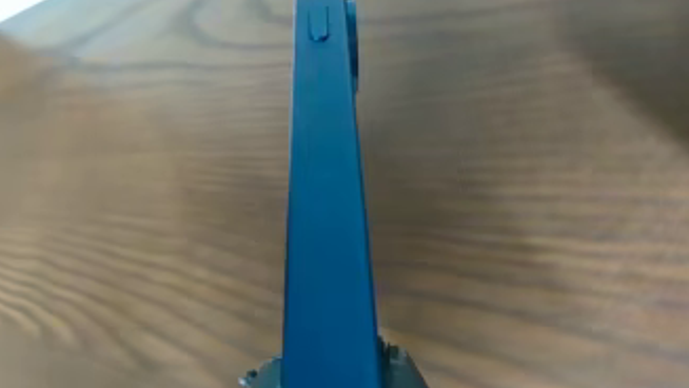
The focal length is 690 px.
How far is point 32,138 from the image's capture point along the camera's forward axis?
638 mm

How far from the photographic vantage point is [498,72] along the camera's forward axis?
0.996 ft

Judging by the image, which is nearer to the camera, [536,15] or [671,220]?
[671,220]

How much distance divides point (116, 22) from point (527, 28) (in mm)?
418

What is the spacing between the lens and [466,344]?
0.272 meters

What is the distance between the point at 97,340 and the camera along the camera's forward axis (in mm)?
447

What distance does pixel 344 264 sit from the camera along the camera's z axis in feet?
0.277

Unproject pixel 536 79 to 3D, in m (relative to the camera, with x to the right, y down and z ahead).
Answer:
(0.080, -0.049, 0.290)

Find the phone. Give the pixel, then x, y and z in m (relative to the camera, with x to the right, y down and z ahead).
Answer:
(319, 146), at (-0.004, -0.007, 0.100)

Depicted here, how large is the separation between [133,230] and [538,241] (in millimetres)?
293

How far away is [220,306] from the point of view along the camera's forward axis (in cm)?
37.8

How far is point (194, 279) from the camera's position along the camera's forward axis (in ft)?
1.313

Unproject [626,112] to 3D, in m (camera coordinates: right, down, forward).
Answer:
(0.106, -0.031, 0.259)

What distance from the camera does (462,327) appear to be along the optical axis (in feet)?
0.905

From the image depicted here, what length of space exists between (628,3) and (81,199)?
41.9 cm

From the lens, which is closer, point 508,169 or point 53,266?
point 508,169

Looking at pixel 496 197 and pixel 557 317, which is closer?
pixel 557 317

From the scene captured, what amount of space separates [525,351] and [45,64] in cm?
59.4
